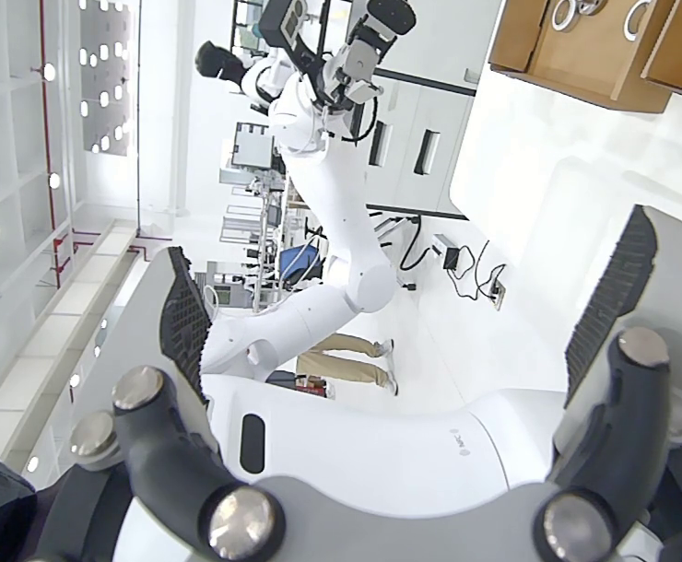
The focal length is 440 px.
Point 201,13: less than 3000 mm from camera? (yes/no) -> no
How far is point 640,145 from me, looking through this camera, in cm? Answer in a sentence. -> Point 640,145 appears at a camera distance of 43.5 cm.
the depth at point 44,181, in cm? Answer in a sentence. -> The distance between the lens and point 44,181 is 564.4 cm.
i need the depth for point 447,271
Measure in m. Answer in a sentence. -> The depth of point 447,271 is 2.811 m.
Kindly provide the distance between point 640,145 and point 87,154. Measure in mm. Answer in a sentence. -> As the crow flies, point 640,145 to point 87,154 is 6580 mm.
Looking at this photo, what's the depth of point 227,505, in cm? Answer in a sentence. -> Point 227,505 sits 6.4 cm from the camera.
